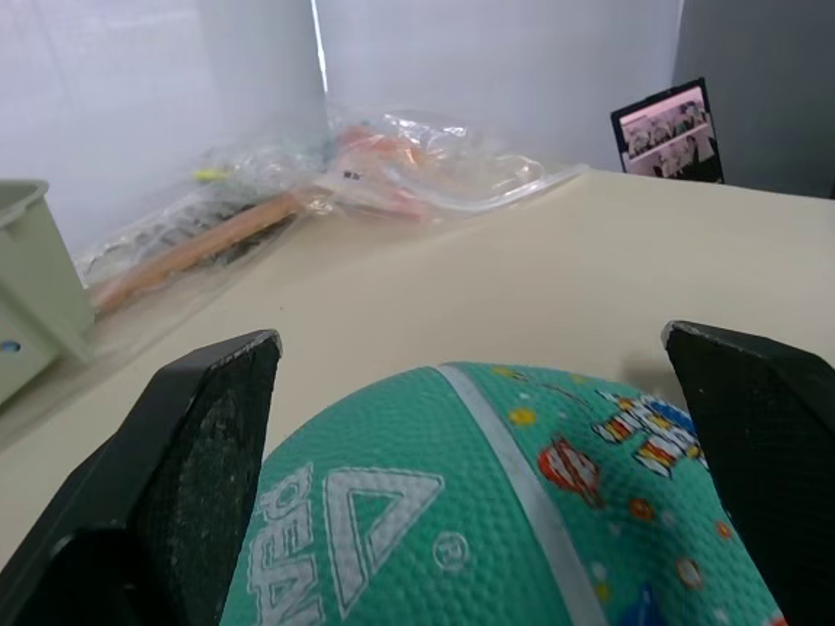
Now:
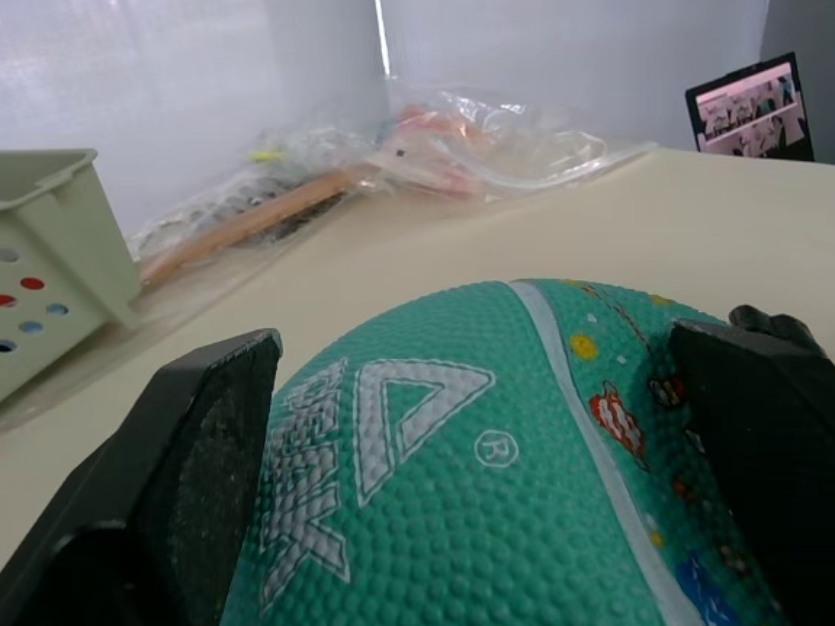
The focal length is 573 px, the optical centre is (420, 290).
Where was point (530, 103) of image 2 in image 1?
[470, 126]
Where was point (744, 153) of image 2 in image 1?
[663, 170]
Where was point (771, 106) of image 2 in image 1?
[685, 127]
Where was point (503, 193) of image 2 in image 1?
[449, 216]
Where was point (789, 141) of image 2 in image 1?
[701, 158]
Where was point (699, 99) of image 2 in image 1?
[622, 121]
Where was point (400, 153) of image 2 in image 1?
[347, 174]
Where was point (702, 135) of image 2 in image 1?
[626, 154]
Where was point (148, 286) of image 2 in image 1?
[99, 315]
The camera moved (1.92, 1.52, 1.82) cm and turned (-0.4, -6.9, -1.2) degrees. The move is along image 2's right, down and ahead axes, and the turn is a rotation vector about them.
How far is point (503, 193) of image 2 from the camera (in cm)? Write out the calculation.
Match in image 1: (449, 216)
Lens distortion: small
Corrected for the turn = (449, 216) rotated by (0.4, 6.9, 1.2) degrees = (521, 212)
Parallax in y = 212 - 193 = 19 px
Pixels from centre = 212 - 290 = -78 px
Depth = (focal length * move down - pixels from centre * move ahead) / parallax = (573 * 1.52 - (-78) * 1.82) / 19 = (870.96 - (-141.96)) / 19 = 1012.92 / 19 = 53.3 cm
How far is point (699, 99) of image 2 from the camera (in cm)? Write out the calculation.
Match in image 1: (622, 121)
Lens distortion: small
Corrected for the turn = (622, 121) rotated by (0.4, 6.9, 1.2) degrees = (708, 113)
Parallax in y = 113 - 99 = 14 px
Pixels from centre = 113 - 290 = -177 px
Depth = (focal length * move down - pixels from centre * move ahead) / parallax = (573 * 1.52 - (-177) * 1.82) / 14 = (870.96 - (-322.14)) / 14 = 1193.1 / 14 = 85.2 cm
